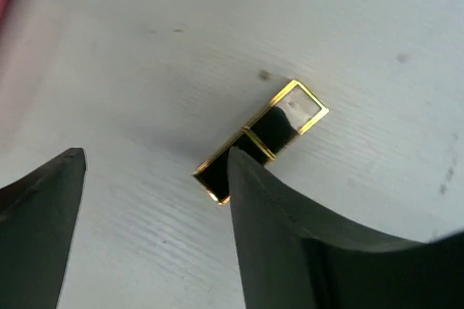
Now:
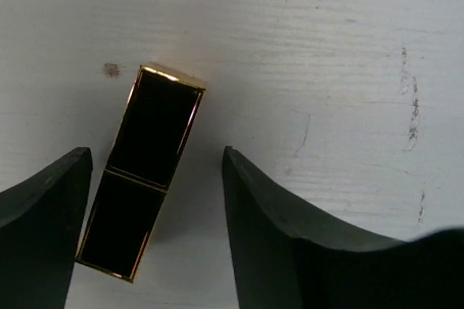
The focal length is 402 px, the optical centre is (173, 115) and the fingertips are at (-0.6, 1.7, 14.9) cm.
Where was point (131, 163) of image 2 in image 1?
[263, 132]
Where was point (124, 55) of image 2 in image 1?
[276, 70]
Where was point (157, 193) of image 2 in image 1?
[267, 157]
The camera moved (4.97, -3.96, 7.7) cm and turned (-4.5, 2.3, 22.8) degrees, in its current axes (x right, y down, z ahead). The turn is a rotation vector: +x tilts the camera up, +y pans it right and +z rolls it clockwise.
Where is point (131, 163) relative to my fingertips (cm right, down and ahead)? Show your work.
In image 1: (263, 132)
Lens distortion: small
Without the rotation = (263, 132) rotated by (4.5, -2.3, -22.8) degrees = (240, 68)
Parallax in x = 240 - 131 = 109 px
Pixels from centre = 240 - 173 = 67 px
Depth = (focal length * move right - pixels from centre * move ahead) / parallax = (402 * 4.97 - 67 * 7.7) / 109 = (1997.94 - 515.9) / 109 = 1482.04 / 109 = 13.6 cm
Right of the camera = (x - centre x) * depth / focal length = (131 - 173) * 13.6 / 402 = -1.4 cm
Down from the camera = (y - centre y) * depth / focal length = (163 - 115) * 13.6 / 402 = 1.6 cm
From the fingertips = (right, down, depth) - fingertips = (-1.4, 1.6, 13.6) - (-0.6, 1.7, 14.9) = (-0.8, -0.1, -1.3) cm
Between the fingers? maybe
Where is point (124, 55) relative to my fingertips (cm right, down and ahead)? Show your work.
In image 1: (276, 70)
Lens distortion: small
Without the rotation = (276, 70) rotated by (4.5, -2.3, -22.8) degrees = (229, 5)
Parallax in x = 229 - 124 = 105 px
Pixels from centre = 229 - 173 = 56 px
Depth = (focal length * move right - pixels from centre * move ahead) / parallax = (402 * 4.97 - 56 * 7.7) / 105 = (1997.94 - 431.2) / 105 = 1566.74 / 105 = 14.9 cm
Right of the camera = (x - centre x) * depth / focal length = (124 - 173) * 14.9 / 402 = -1.8 cm
Down from the camera = (y - centre y) * depth / focal length = (55 - 115) * 14.9 / 402 = -2.2 cm
From the fingertips = (right, down, depth) - fingertips = (-1.8, -2.2, 14.9) - (-0.6, 1.7, 14.9) = (-1.2, -3.9, 0.0) cm
Between the fingers? no
